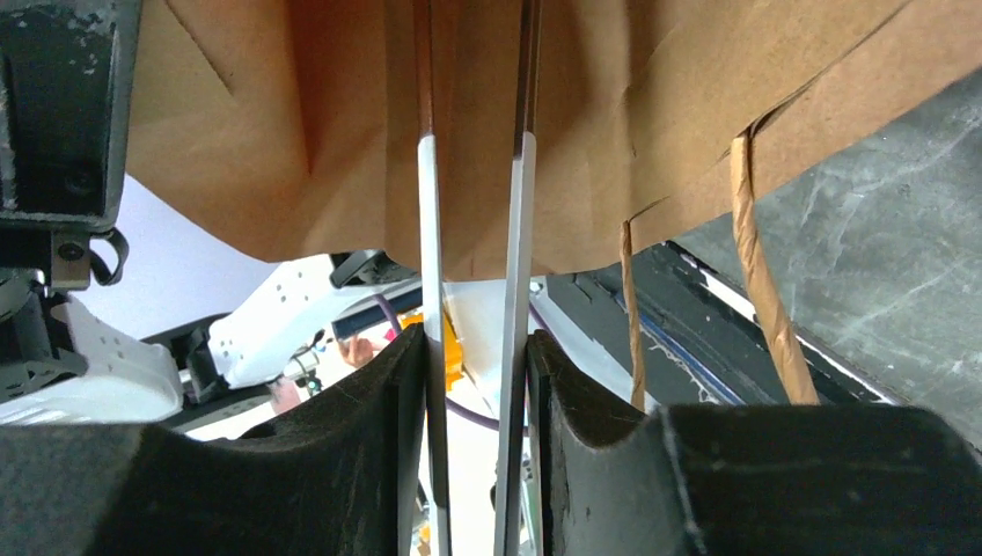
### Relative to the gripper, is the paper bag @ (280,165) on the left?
Yes

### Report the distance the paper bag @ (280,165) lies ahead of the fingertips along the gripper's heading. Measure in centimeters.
6.2 cm

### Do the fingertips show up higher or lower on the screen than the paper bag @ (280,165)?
Lower

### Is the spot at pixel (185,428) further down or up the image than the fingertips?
Down

